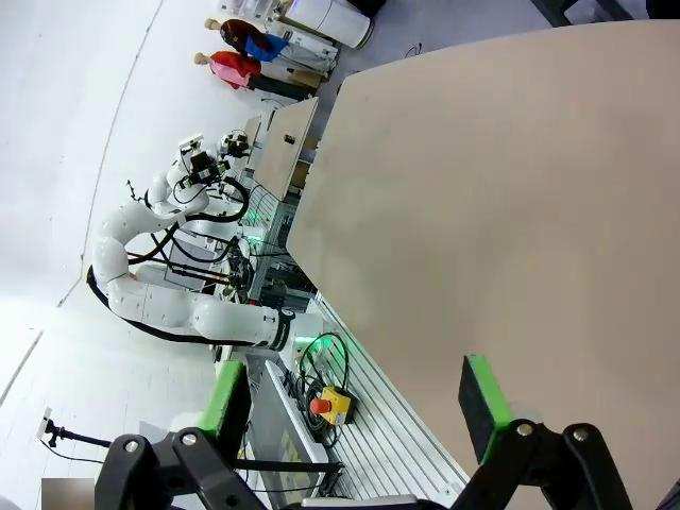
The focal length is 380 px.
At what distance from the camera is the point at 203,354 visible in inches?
164.73

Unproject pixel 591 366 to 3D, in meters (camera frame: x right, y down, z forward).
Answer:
(0.246, 0.103, 0.316)

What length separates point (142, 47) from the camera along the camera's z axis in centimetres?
425.4

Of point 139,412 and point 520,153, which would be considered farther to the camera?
point 139,412

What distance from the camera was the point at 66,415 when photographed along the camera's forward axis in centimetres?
226.0

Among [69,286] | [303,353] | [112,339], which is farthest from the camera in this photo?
[69,286]

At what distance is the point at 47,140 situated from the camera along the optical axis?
4008mm

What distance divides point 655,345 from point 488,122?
398 millimetres

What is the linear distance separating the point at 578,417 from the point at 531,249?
201mm

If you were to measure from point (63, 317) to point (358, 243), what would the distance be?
14.125 feet

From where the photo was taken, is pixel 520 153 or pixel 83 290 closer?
pixel 520 153

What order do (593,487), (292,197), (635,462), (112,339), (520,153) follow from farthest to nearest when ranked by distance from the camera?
(112,339) > (292,197) > (520,153) > (635,462) > (593,487)

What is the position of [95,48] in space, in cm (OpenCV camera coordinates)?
(-338.3, -291.4, 393.2)

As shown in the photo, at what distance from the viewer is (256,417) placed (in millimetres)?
1380

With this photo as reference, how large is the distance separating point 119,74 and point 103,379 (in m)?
3.947

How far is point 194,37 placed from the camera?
454.1 centimetres

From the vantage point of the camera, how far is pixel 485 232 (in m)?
0.495

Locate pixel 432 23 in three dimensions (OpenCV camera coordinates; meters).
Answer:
(0.699, -1.831, 2.535)

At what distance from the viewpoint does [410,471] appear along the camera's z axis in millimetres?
680

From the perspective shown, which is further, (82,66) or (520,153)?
(82,66)

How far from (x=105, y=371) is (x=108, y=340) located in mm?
607

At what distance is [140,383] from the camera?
316.7 cm

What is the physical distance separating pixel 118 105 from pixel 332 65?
2970 mm
